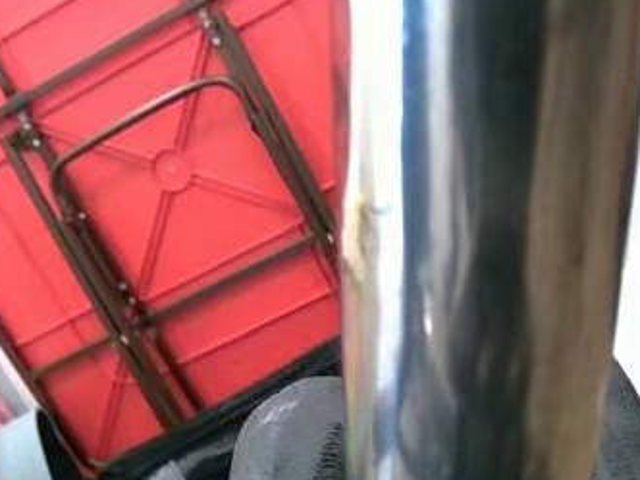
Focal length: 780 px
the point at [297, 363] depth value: 1.03 m
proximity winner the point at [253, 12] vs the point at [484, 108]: the point at [484, 108]
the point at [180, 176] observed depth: 1.26 m
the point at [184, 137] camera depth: 1.24 m
